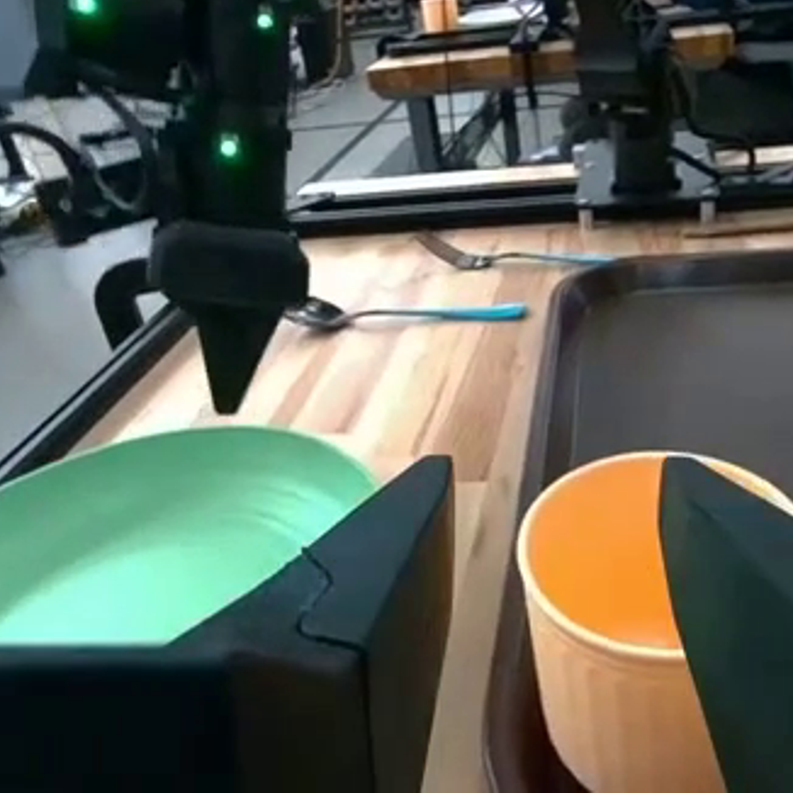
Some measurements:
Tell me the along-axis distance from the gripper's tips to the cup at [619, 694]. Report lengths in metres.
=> The forward distance from the fingertips along the gripper's axis to the cup at [619, 694] is 0.066 metres.
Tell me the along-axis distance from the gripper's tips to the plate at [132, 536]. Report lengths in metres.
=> The forward distance from the fingertips along the gripper's axis to the plate at [132, 536] is 0.253 metres.
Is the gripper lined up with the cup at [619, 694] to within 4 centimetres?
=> nope
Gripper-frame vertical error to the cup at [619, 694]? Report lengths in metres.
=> The TCP, moving up or down in the gripper frame to center on the cup at [619, 694], needs to go 0.095 metres down.
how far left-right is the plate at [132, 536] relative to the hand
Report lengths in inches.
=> To be in line with the plate at [132, 536], the fingertips should slide 7.8 inches to the left.
